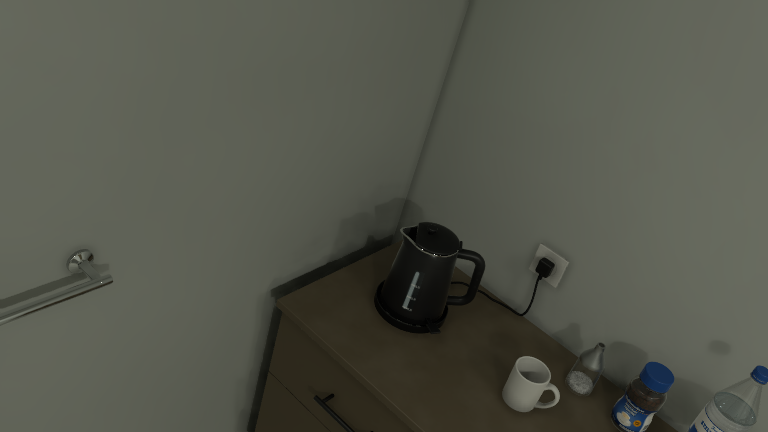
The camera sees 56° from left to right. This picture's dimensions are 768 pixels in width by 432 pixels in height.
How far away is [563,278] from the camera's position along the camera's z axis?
1753 mm

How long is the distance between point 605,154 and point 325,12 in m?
0.686

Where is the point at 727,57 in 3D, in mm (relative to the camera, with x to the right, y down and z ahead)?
(651, -300, 1370)

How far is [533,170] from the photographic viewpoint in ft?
5.653

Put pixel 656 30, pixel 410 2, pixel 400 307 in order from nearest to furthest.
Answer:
pixel 656 30 < pixel 410 2 < pixel 400 307

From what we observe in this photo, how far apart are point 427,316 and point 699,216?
2.052 feet

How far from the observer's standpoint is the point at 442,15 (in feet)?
5.433

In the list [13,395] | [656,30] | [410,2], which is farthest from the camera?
[410,2]

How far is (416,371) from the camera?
5.211 ft

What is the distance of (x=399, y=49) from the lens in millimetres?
1604

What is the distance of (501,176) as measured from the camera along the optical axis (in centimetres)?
178.9

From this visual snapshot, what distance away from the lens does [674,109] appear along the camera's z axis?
57.61 inches

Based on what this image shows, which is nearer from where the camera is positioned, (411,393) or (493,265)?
(411,393)

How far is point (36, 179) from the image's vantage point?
109.2 centimetres

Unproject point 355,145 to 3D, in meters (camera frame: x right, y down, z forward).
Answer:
(-0.066, -0.164, 1.686)

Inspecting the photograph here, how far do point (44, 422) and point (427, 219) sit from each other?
3.447 ft

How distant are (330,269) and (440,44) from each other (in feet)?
2.133

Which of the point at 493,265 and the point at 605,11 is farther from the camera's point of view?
the point at 493,265

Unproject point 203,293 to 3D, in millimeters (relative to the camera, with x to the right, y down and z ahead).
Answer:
(-391, 168, 1565)

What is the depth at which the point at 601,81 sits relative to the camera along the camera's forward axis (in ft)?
5.080

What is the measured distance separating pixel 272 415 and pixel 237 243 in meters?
0.536

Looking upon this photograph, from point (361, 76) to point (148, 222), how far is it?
546mm

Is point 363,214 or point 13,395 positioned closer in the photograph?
point 13,395
